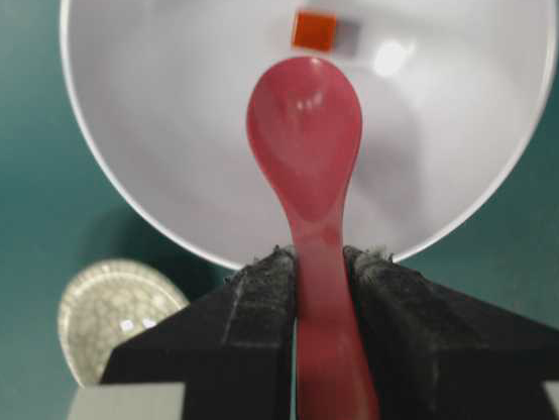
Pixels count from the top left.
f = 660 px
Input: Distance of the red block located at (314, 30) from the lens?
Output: About 25.4 cm from the camera.
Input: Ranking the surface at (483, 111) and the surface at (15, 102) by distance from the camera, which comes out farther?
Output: the surface at (15, 102)
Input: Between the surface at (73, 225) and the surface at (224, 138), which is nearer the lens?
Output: The surface at (224, 138) is closer.
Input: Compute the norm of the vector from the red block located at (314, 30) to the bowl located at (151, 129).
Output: Straight line: 7.3 cm.
